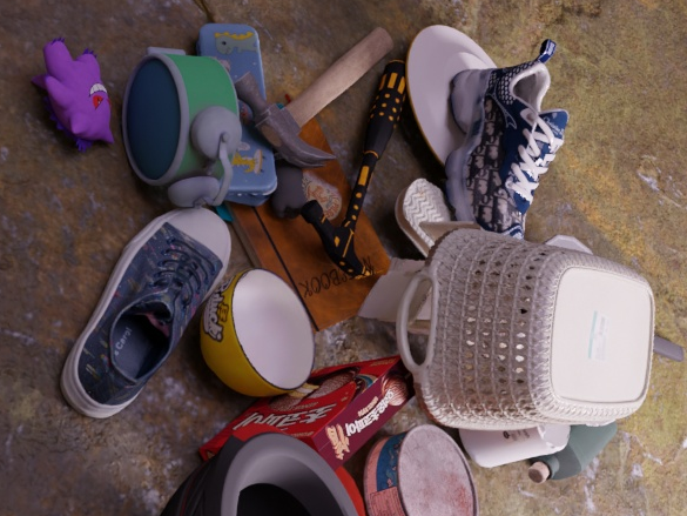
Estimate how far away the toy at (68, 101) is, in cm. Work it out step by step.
Opposite edges: (55, 39), (89, 147)
True size across the line of sight ~ 10.3 cm
Size in pixels = sqrt((89 - 55)**2 + (147 - 39)**2) = 113 px
Focal length ~ 1080 px
Depth = focal length * true size / size in pixels = 1080 * 10.3 / 113 = 98.4 cm
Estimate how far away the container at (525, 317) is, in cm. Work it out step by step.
Opposite edges: (395, 333), (653, 333)
True size across the line of sight ~ 23.7 cm
Size in pixels = 653 - 395 = 258 px
Depth = focal length * true size / size in pixels = 1080 * 23.7 / 258 = 99.2 cm
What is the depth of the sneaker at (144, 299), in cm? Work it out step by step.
Opposite edges: (207, 208), (74, 410)
True size across the line of sight ~ 21.2 cm
Size in pixels = sqrt((207 - 74)**2 + (410 - 208)**2) = 242 px
Depth = focal length * true size / size in pixels = 1080 * 21.2 / 242 = 94.6 cm
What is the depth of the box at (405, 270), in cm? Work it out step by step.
Opposite edges: (450, 220), (391, 322)
True size across the line of sight ~ 11.9 cm
Size in pixels = sqrt((450 - 391)**2 + (322 - 220)**2) = 118 px
Depth = focal length * true size / size in pixels = 1080 * 11.9 / 118 = 108.9 cm
